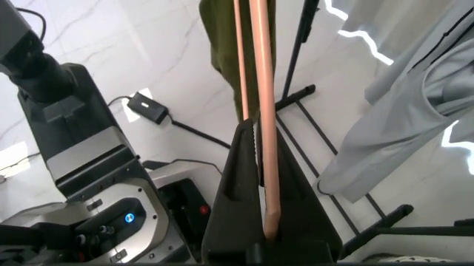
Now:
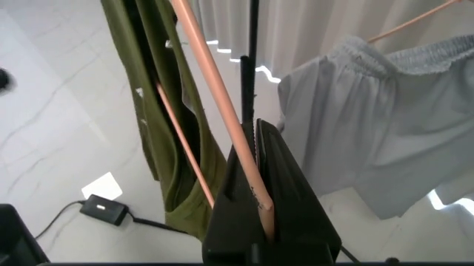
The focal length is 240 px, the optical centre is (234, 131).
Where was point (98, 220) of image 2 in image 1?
[141, 116]
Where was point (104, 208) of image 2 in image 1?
[147, 106]
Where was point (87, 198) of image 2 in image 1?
[133, 95]
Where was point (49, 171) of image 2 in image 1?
[101, 65]
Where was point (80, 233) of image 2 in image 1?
[126, 123]
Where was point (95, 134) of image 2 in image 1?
[143, 37]
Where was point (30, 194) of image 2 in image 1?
hidden
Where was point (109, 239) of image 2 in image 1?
[150, 133]
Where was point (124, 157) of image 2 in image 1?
[169, 64]
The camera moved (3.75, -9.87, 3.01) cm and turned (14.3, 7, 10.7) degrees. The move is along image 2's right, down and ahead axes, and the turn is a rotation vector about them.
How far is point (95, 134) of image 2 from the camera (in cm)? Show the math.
Match in image 1: (143, 37)
Lens distortion: small
Without the rotation = (143, 37) rotated by (-14.3, -7, -10.7) degrees = (103, 118)
Disparity in y = 118 - 134 = -16 px
Pixels from centre = 118 - 131 = -13 px
Depth = (focal length * move down - pixels from centre * move ahead) / disparity = (240 * (-9.87) - (-13) * 3.01) / (-16) = (-2368.8 - (-39.13)) / (-16) = -2329.67 / (-16) = 145.6 cm
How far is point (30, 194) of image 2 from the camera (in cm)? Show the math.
Match in image 1: hidden, so can't triangulate
Estimated depth: about 120.4 cm
